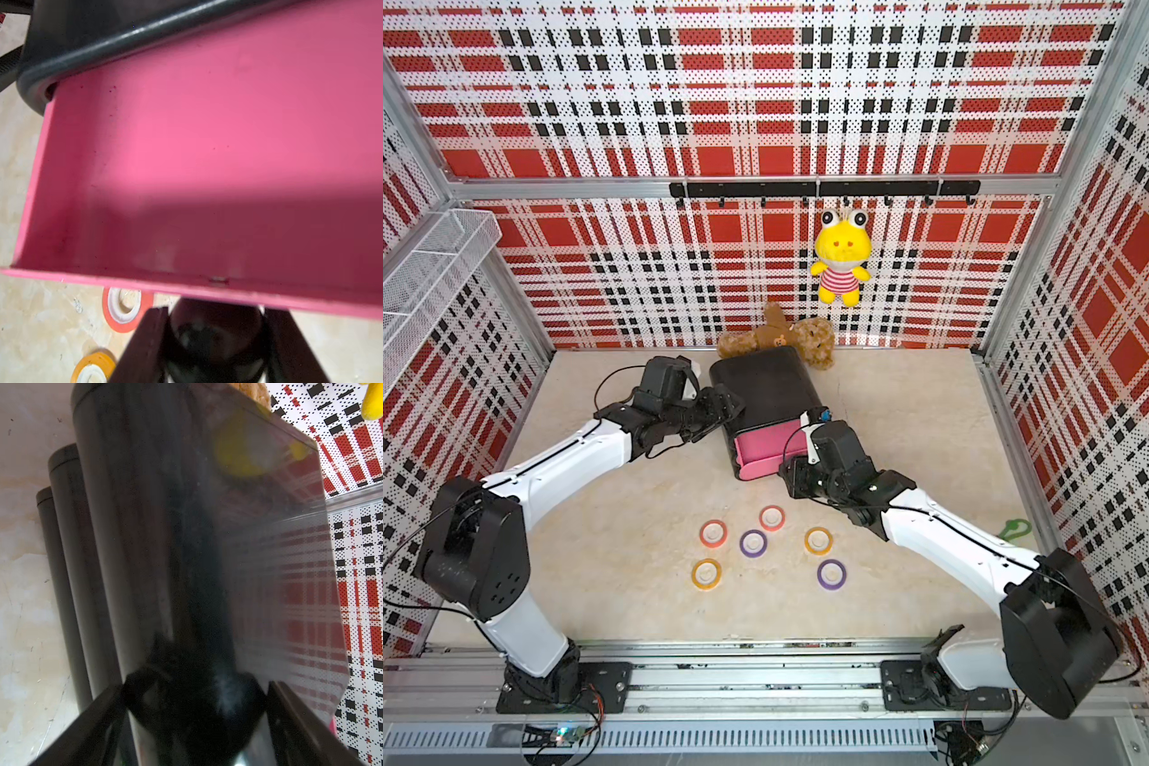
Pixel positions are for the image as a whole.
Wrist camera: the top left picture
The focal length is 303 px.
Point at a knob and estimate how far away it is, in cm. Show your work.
Location: (213, 366)
Edges: (168, 351), (265, 361)
Span in pixels = sqrt((265 - 168)^2 + (361 - 351)^2) = 98 px
True span ≈ 2.5 cm
Depth = focal length * true span / span in pixels = 303 * 2.5 / 98 = 7.7 cm
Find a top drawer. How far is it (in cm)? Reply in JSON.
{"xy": [291, 127], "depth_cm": 10.9}
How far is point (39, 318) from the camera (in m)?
0.33
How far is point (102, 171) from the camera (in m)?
0.14
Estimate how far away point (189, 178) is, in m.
0.12
